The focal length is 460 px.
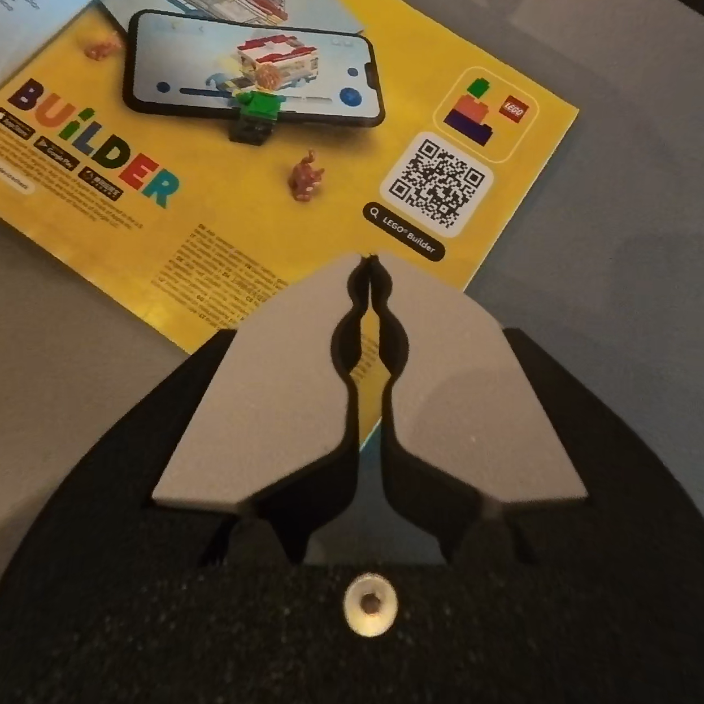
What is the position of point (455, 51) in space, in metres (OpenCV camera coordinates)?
(0.046, -0.135, 0.183)

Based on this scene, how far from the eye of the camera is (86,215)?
172 millimetres

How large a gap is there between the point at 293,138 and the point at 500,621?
17.5 centimetres

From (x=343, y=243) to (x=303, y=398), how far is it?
0.10 metres

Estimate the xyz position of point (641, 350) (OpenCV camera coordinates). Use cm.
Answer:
(11.3, -0.2, 17.5)

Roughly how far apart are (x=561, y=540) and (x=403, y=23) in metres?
0.21

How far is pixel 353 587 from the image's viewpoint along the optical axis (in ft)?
0.18

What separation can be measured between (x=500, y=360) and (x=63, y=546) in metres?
0.07

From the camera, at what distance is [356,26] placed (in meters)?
0.18

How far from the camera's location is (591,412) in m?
0.08

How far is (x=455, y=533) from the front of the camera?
0.07 metres

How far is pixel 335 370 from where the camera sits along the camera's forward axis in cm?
8.7

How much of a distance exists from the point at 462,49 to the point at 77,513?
0.699 ft

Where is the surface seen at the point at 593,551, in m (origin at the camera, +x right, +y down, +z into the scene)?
(0.031, 0.025, 0.061)

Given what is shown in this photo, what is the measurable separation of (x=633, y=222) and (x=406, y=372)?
0.15 m

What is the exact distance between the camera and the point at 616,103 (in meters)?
0.18

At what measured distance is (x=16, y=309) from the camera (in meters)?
0.17

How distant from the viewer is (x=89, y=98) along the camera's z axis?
0.572 feet
